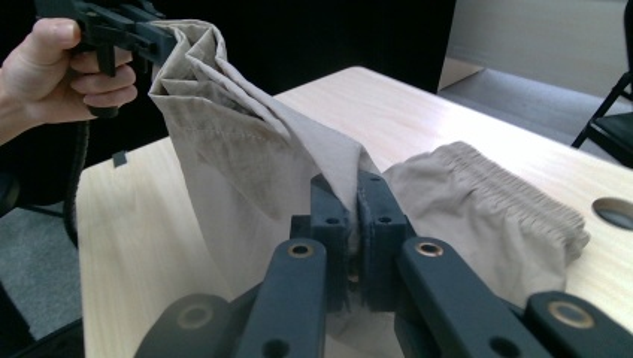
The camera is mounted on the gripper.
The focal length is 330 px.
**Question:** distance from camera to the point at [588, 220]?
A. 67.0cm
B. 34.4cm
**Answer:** B. 34.4cm

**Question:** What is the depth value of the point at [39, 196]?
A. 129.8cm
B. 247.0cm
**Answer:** A. 129.8cm

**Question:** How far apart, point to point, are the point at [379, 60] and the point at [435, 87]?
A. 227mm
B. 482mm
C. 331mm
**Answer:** C. 331mm

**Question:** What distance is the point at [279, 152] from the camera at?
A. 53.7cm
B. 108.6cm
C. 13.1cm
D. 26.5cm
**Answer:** C. 13.1cm

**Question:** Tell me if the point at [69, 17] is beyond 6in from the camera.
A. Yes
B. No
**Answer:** A. Yes

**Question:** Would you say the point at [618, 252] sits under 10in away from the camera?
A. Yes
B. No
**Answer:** B. No

